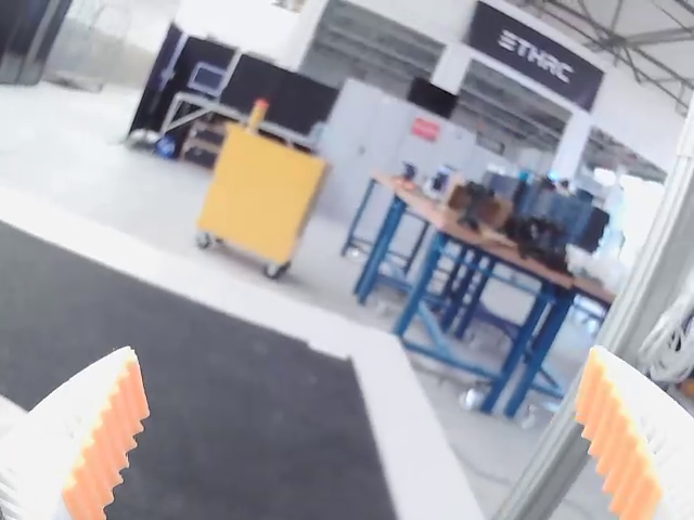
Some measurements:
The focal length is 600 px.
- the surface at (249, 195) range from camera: 3706 millimeters
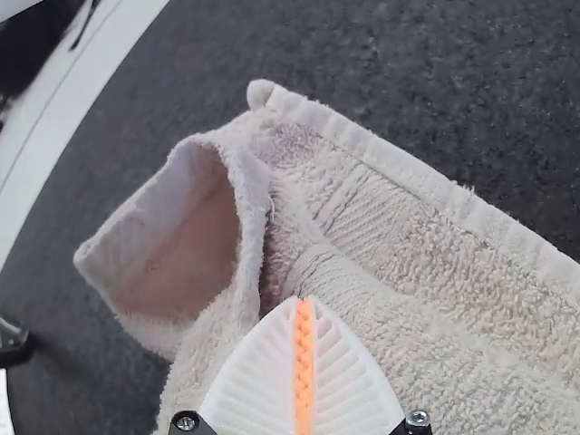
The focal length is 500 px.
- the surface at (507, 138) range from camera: 149 millimeters
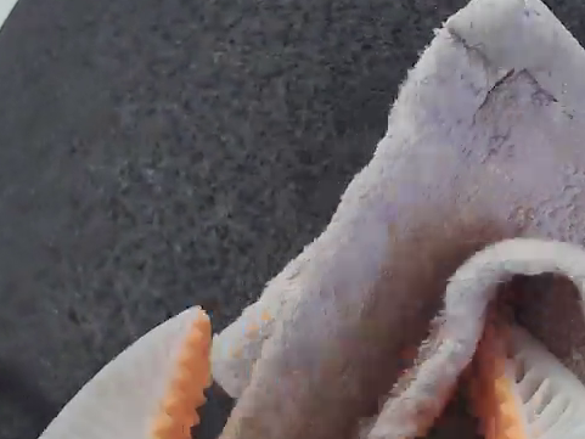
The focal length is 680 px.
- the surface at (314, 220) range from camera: 183 millimeters
